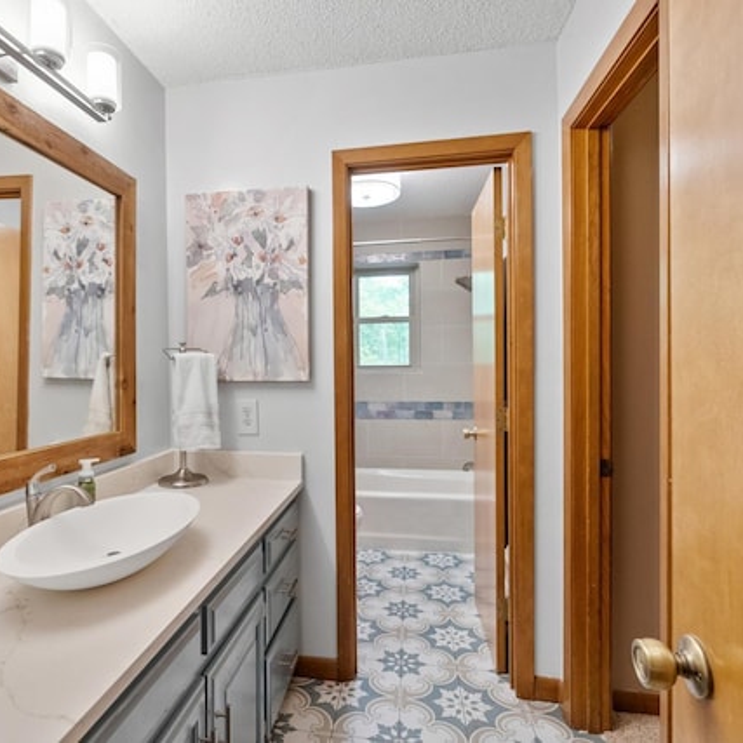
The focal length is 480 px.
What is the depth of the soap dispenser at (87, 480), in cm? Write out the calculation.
Endpoints: (93, 457), (91, 503)
True span ≈ 12.0 cm
Span in pixels = sqrt((93 - 91)^2 + (503 - 457)^2) = 46 px
Distance from the camera = focal length * true span / span in pixels = 480 * 12.0 / 46 = 125.2 cm
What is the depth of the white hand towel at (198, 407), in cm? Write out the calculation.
Endpoints: (192, 351), (197, 450)
True span ≈ 36.2 cm
Span in pixels = sqrt((197 - 192)^2 + (450 - 351)^2) = 99 px
Distance from the camera = focal length * true span / span in pixels = 480 * 36.2 / 99 = 175.5 cm
